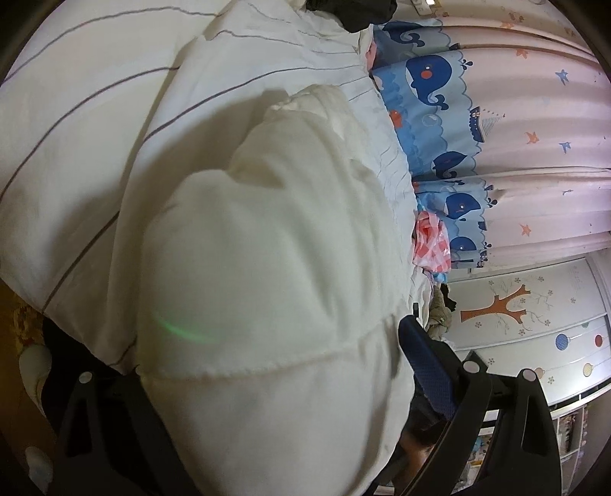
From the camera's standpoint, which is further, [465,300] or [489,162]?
[465,300]

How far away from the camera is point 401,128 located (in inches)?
39.35

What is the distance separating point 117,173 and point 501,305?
7.056ft

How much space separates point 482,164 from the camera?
40.49 inches

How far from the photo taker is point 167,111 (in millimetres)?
87

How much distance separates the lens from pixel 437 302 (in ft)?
3.724

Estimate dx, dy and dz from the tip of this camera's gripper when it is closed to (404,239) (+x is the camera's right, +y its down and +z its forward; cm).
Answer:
(37.1, -10.1, 70.5)

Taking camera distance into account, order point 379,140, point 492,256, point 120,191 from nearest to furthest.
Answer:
1. point 120,191
2. point 379,140
3. point 492,256

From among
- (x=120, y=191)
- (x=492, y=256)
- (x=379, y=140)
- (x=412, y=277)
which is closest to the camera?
(x=120, y=191)

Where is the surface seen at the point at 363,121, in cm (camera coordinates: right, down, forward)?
(17.8, -42.0, 62.7)

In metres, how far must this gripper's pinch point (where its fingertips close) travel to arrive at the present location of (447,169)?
1.436

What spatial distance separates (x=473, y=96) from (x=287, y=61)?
1146mm

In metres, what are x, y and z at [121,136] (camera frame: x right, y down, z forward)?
(-0.080, -0.053, 0.069)

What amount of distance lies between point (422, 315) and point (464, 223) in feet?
2.340

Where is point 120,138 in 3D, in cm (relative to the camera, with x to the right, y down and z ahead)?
(-8.0, -5.1, 6.9)

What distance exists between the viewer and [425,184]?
113.5 centimetres

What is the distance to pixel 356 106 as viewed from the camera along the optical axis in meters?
0.581

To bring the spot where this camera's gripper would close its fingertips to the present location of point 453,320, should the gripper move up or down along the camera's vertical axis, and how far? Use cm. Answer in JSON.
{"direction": "down", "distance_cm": 46.7}

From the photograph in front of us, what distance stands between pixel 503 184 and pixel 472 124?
373mm

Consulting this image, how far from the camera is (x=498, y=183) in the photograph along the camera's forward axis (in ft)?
3.053

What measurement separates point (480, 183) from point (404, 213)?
602 mm

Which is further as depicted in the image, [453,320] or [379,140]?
[453,320]

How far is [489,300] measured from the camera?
1468mm

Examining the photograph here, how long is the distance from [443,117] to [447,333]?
1504mm

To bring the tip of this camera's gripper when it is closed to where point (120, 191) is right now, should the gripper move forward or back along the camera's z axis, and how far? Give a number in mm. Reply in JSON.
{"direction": "back", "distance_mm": 56}

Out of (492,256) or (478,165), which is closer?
(478,165)

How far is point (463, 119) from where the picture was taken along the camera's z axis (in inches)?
33.41
